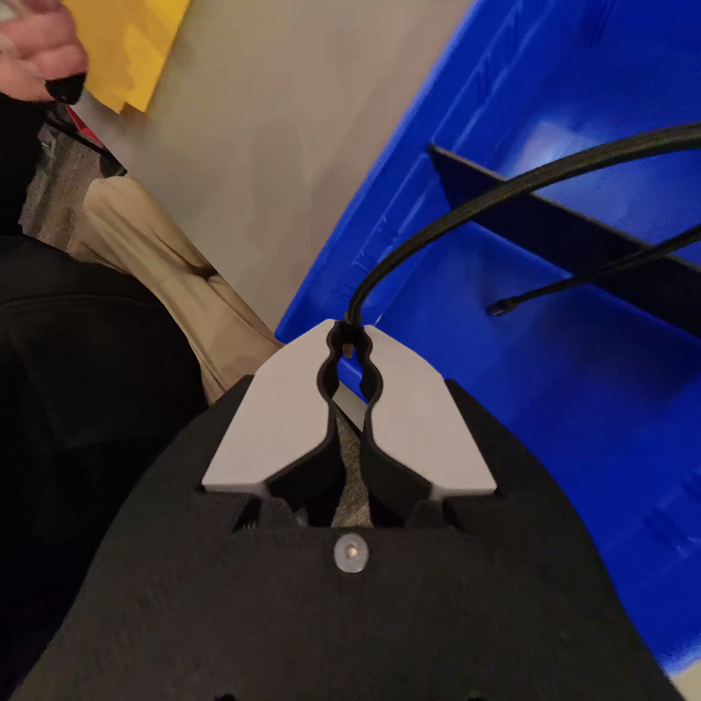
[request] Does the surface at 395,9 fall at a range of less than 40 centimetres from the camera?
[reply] yes
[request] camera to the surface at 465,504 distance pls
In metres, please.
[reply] around 0.061 metres
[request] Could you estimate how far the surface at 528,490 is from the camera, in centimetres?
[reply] around 6.3 centimetres
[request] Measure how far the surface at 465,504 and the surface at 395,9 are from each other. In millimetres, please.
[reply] around 377 millimetres
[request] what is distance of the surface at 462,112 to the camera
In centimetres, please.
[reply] around 16.6 centimetres
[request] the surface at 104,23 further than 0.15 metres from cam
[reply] yes
